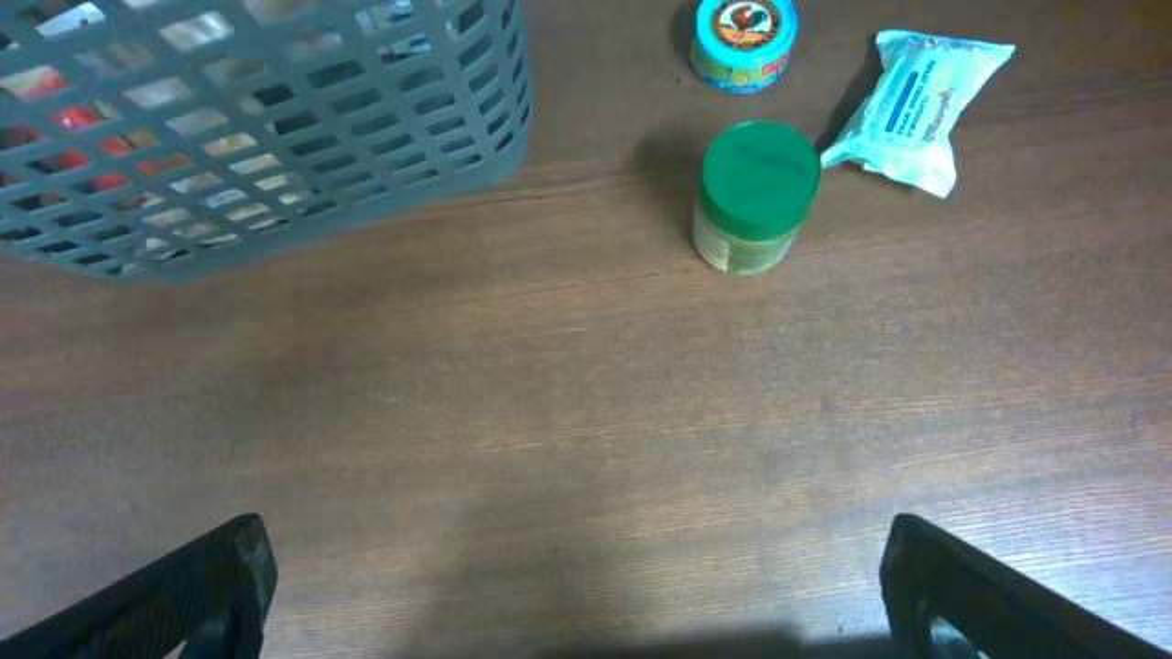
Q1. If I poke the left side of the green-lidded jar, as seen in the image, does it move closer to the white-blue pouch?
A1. Yes

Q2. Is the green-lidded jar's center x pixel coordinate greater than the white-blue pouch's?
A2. No

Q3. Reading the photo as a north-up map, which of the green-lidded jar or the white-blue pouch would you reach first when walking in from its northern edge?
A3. The white-blue pouch

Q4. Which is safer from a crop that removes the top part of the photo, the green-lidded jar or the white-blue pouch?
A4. The green-lidded jar

